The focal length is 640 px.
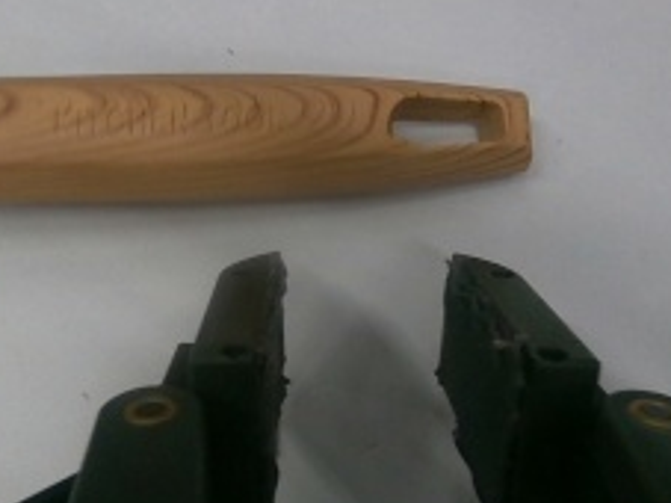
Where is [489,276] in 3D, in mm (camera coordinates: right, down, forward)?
(21, 4, 92)

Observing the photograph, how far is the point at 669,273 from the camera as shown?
12.7 cm

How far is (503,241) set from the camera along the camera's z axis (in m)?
0.129

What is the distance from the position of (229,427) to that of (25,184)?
0.066 m

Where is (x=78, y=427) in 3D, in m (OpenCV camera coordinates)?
(-0.046, 0.032, 0.112)

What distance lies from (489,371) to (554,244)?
0.182ft

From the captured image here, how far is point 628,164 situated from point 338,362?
0.073 metres

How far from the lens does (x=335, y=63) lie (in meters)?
0.144

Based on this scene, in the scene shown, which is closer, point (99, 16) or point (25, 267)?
point (25, 267)

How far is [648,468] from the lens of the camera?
6.2 cm

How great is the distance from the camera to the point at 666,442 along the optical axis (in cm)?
6.6

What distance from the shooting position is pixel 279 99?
0.115 m

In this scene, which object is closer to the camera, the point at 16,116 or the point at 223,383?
the point at 223,383

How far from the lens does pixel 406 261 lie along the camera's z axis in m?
0.126

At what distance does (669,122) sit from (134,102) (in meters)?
0.110

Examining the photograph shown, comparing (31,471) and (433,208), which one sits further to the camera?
(433,208)

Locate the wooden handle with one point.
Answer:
(190, 137)

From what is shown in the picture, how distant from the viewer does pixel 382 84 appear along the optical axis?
0.121 m
